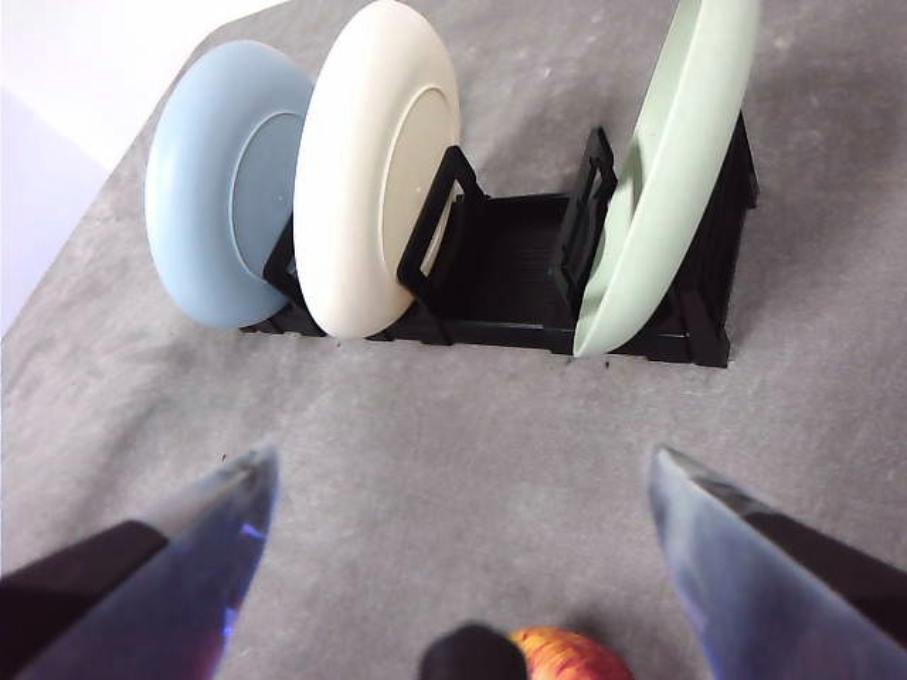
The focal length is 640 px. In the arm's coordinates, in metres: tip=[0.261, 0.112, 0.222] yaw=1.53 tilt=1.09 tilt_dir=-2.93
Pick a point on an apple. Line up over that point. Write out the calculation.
Apple: pixel (573, 655)
Going straight down, the gripper lands at: (665, 664)
Offset right in the image ≈ -0.025 m
Offset up in the image ≈ -0.005 m
Image right, in the arm's axes = (cos(yaw), sin(yaw)) = (cos(1.53), sin(1.53)) = (0.041, 0.999)
Image up, in the arm's axes = (-sin(yaw), cos(yaw)) = (-0.999, 0.041)
Move = offset right · image right + offset up · image up = -0.025 · (0.041, 0.999) + (-0.005) · (-0.999, 0.041) = (0.004, -0.025) m
Goal = tip + move = (0.261, 0.112) + (0.004, -0.025) = (0.265, 0.087) m
Distance to move = √(0.004² + (-0.025)²) = 0.025 m
Lined up before moving (within 0.02 m)? 0.025 ≥ 0.02, so no
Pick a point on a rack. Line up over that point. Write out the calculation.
Rack: pixel (510, 269)
Going straight down, the gripper lands at: (665, 664)
Offset right in the image ≈ -0.054 m
Offset up in the image ≈ 0.247 m
Image right, in the arm's axes = (cos(yaw), sin(yaw)) = (cos(1.53), sin(1.53)) = (0.041, 0.999)
Image up, in the arm's axes = (-sin(yaw), cos(yaw)) = (-0.999, 0.041)
Move = offset right · image right + offset up · image up = -0.054 · (0.041, 0.999) + 0.247 · (-0.999, 0.041) = (-0.249, -0.044) m
Goal = tip + move = (0.261, 0.112) + (-0.249, -0.044) = (0.012, 0.068) m
Distance to move = √((-0.249)² + (-0.044)²) = 0.253 m
Lined up before moving (within 0.02 m)? 0.253 ≥ 0.02, so no
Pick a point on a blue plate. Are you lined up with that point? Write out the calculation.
Blue plate: pixel (213, 184)
Going straight down, the gripper lands at: (665, 664)
Offset right in the image ≈ -0.196 m
Offset up in the image ≈ 0.254 m
Image right, in the arm's axes = (cos(yaw), sin(yaw)) = (cos(1.53), sin(1.53)) = (0.041, 0.999)
Image up, in the arm's axes = (-sin(yaw), cos(yaw)) = (-0.999, 0.041)
Move = offset right · image right + offset up · image up = -0.196 · (0.041, 0.999) + 0.254 · (-0.999, 0.041) = (-0.262, -0.185) m
Goal = tip + move = (0.261, 0.112) + (-0.262, -0.185) = (-0.001, -0.073) m
Distance to move = √((-0.262)² + (-0.185)²) = 0.321 m
Lined up (within 0.02 m)? 0.321 ≥ 0.02, so no
